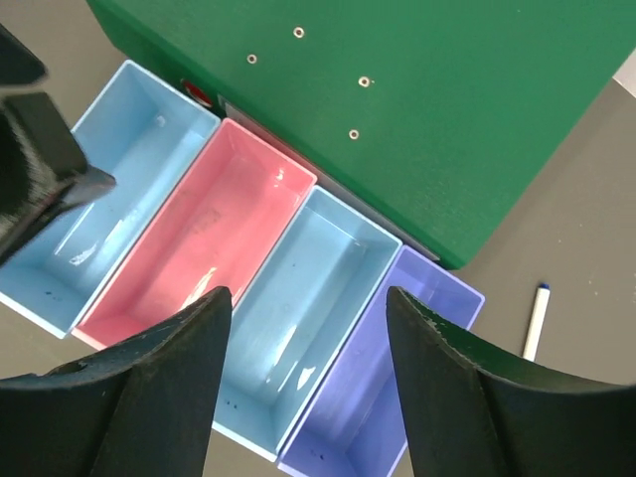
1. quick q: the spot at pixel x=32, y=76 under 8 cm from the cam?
nope
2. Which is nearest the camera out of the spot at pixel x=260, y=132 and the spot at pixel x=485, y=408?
the spot at pixel x=485, y=408
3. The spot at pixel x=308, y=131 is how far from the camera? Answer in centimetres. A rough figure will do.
approx. 26 cm
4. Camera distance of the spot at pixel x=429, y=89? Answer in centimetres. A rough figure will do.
approx. 26 cm
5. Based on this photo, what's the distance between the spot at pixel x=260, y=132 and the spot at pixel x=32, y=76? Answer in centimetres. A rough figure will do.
approx. 13 cm
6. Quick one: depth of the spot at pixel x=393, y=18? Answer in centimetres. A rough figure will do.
approx. 26 cm
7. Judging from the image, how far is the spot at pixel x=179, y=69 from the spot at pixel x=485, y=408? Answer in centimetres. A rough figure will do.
approx. 28 cm
